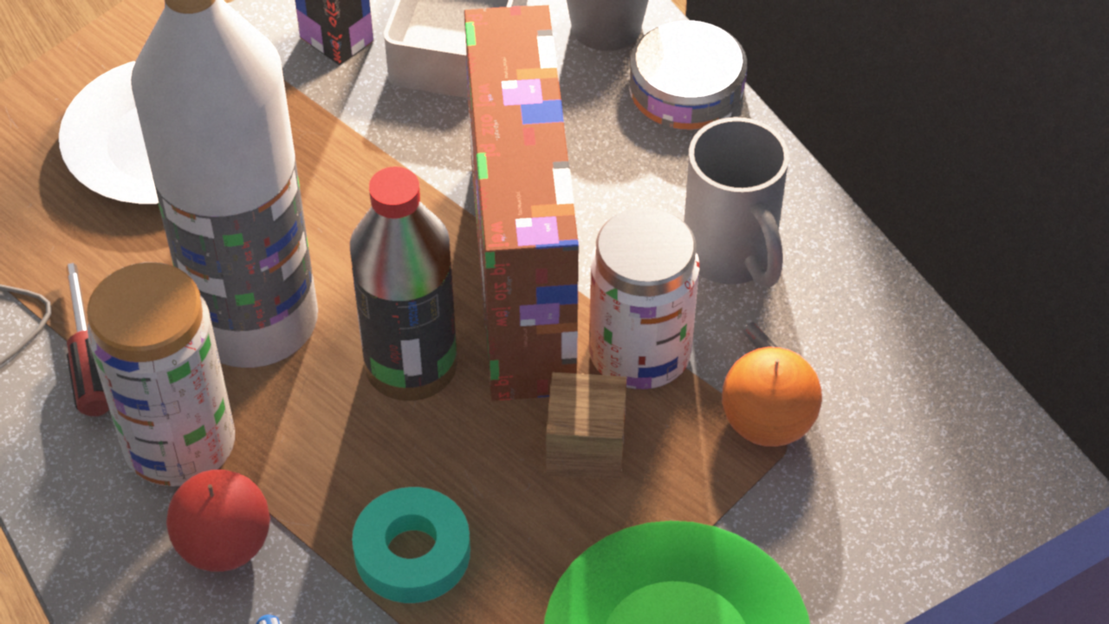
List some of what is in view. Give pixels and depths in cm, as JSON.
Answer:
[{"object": "jar", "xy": [160, 372], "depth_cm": 118.7}, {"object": "box", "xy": [522, 200], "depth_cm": 123.0}]

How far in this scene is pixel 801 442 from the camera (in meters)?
1.312

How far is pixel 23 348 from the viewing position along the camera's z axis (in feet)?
4.453

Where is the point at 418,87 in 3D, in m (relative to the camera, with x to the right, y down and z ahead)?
(-0.100, -0.166, 1.501)

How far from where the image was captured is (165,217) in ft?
4.112

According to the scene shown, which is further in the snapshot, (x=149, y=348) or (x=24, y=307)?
(x=24, y=307)

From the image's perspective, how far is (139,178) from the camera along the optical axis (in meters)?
1.442

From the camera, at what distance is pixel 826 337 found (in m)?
1.363

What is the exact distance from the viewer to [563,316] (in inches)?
49.71

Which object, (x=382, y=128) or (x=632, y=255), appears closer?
(x=632, y=255)

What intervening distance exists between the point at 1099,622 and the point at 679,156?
0.585m

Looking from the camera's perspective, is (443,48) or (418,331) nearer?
(418,331)

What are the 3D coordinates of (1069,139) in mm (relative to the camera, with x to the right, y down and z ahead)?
(366, -122, 1439)

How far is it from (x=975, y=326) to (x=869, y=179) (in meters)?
0.156

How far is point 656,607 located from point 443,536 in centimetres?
13.7

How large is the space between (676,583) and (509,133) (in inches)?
11.67

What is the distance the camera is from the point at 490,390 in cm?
132.4

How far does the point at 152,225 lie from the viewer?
1.420m
